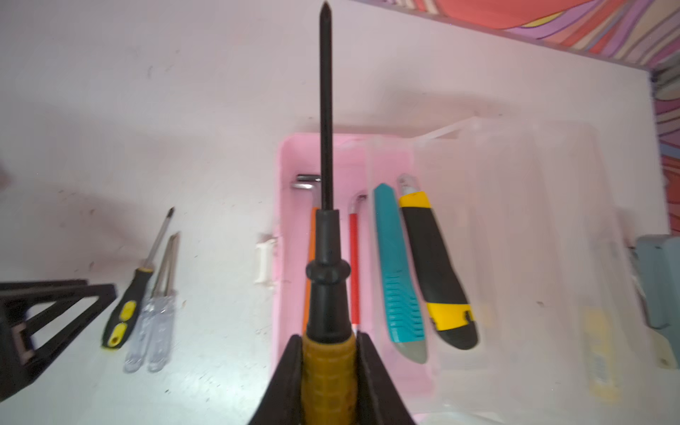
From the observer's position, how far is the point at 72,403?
263mm

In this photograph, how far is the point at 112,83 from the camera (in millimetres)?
346

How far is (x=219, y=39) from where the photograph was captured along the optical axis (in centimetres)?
37.3

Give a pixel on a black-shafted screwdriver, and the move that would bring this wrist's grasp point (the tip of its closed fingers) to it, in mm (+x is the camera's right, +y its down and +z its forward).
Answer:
(326,236), offset (1, -42, -10)

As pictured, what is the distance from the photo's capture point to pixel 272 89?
1.182 ft

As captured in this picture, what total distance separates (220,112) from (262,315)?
270 millimetres

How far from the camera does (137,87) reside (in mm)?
347

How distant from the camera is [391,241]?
23.3cm

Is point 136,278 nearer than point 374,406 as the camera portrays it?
No

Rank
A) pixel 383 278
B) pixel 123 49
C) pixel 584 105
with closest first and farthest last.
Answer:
pixel 383 278 → pixel 123 49 → pixel 584 105

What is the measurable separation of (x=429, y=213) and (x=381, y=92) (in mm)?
221

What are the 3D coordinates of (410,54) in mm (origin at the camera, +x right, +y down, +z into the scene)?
(138, -243, 390)

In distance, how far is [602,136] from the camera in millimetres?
380

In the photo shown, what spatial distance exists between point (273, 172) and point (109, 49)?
1.014ft

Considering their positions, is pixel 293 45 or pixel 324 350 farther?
pixel 293 45

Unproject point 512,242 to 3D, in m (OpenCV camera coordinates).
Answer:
(0.260, 0.040, 0.333)

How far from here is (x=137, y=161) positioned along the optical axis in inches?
12.73

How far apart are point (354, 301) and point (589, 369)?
0.30m
